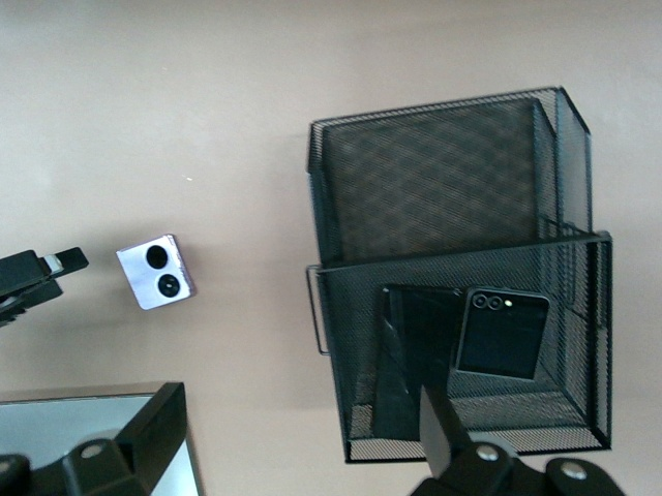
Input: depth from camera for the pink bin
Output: not in view
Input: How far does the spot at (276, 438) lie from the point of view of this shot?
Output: approx. 56.6 cm
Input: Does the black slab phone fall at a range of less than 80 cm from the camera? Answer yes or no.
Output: yes
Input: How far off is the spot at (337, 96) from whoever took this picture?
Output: approx. 46.5 cm
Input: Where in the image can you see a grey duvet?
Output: no grey duvet in view
